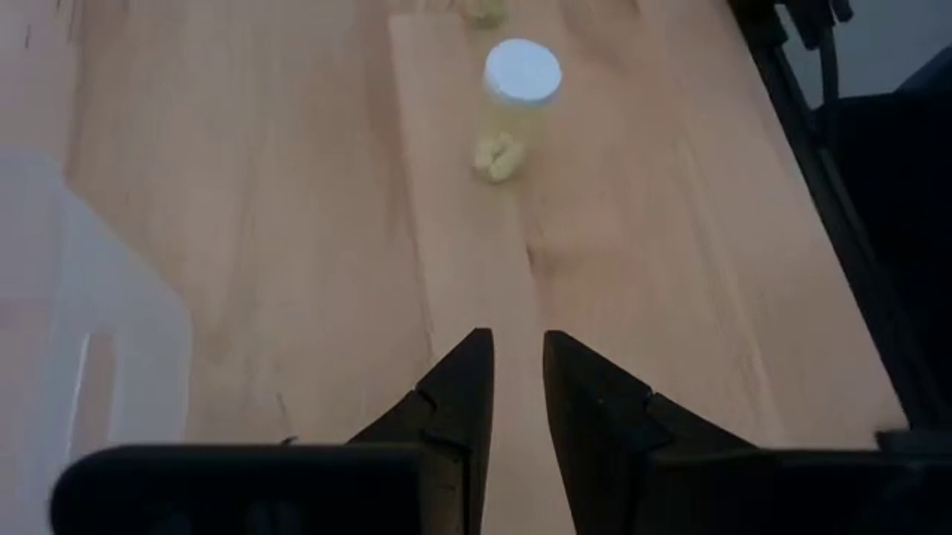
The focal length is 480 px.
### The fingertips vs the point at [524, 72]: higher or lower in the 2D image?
lower

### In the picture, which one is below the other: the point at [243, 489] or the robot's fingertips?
the point at [243, 489]

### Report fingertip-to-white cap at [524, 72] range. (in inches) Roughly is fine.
4 inches

